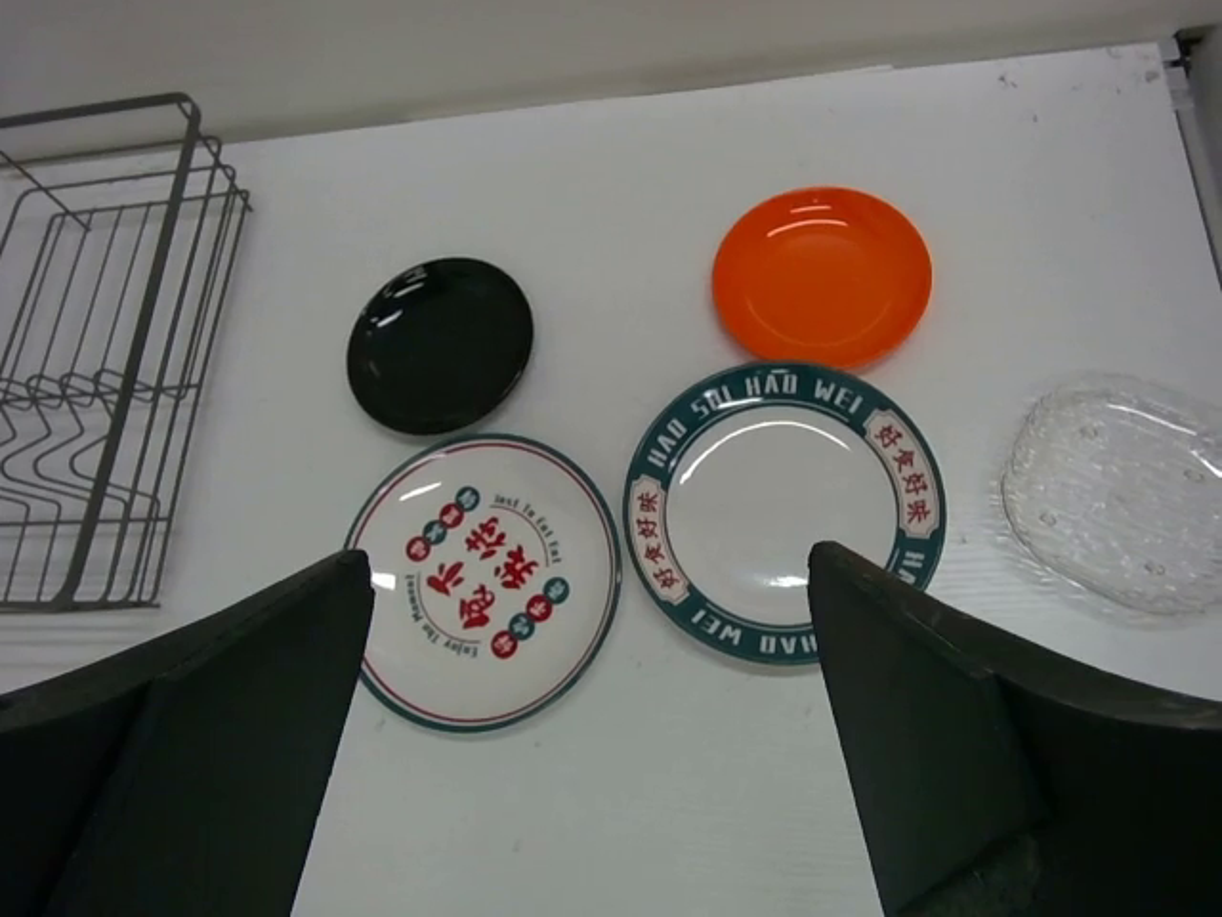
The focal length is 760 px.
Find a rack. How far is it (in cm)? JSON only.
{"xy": [121, 234], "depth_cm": 69.4}
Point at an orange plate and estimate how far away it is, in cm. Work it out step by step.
Location: (825, 272)
Edge pixels: (714, 261), (930, 289)
Size in the image = √((930 − 714)² + (289 − 261)²) = 218 px
Actual size ≈ 15.2 cm
Distance = focal length × actual size ÷ size in the image = 760 × 15.2 ÷ 218 = 53.0 cm
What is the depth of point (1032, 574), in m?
0.46
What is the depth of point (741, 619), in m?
0.47
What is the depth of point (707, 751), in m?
0.46
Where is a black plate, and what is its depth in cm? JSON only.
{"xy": [440, 344], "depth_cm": 58.4}
